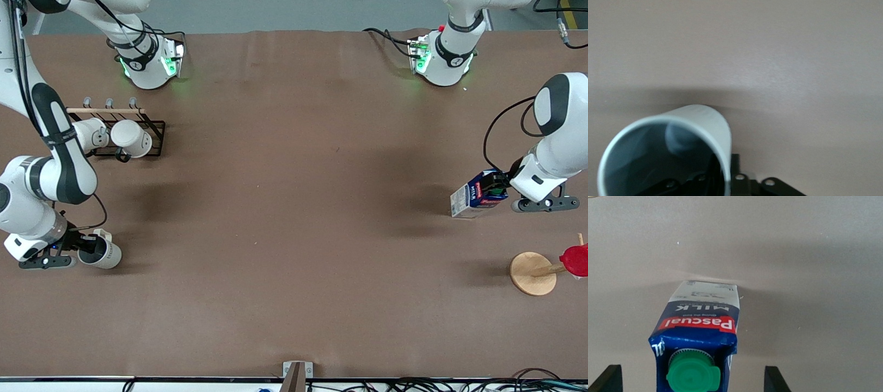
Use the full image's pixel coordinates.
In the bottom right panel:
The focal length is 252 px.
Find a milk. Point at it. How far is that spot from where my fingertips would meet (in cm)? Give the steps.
Where the fingertips would meet: pixel (692, 381), depth ≈ 16.4 cm
Milk: pixel (693, 368), depth ≈ 16.4 cm
Ahead = object depth - fingertip depth = 16.4 - 16.4 = 0.0 cm
Right of the fingertips ≈ 0.0 cm
Down from the fingertips ≈ -0.9 cm
Total distance = √(ahead² + right² + down²) = √(0.0² + 0.0² + (-0.9)²) = 0.9 cm
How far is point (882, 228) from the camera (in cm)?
32.5
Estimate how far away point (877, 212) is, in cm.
32.0
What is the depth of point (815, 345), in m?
0.37
